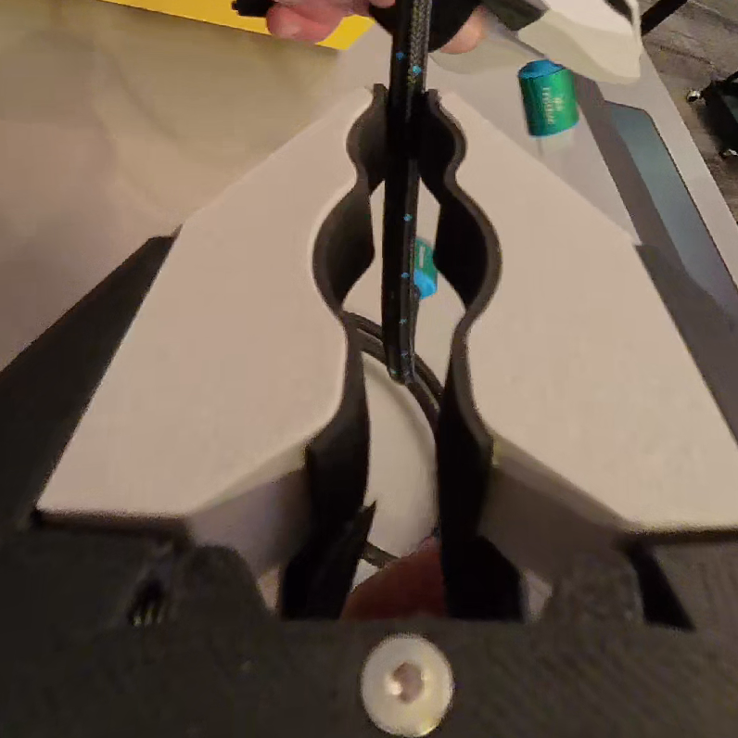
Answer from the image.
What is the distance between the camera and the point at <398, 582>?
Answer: 34.7 cm.
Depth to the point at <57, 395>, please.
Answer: 7.9 cm.
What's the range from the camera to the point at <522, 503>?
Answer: 7.4 cm.
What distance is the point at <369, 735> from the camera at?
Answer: 5.5 cm.
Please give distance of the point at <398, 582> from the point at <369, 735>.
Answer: 29.7 cm.
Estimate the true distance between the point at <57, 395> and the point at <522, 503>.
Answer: 4.6 cm.
